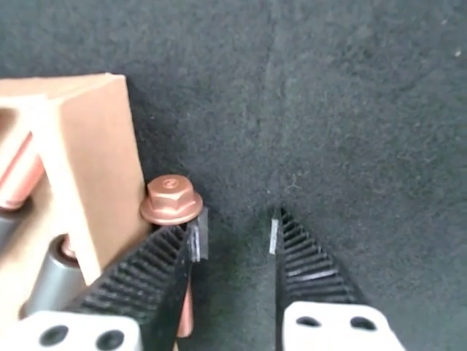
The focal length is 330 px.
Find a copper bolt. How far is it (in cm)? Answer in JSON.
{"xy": [171, 199], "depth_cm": 11.9}
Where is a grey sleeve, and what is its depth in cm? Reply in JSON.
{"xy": [47, 281], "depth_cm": 12.5}
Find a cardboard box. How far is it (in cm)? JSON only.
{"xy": [95, 161], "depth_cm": 10.4}
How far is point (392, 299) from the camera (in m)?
0.153
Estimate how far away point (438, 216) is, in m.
0.133
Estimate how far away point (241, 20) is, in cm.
10.9
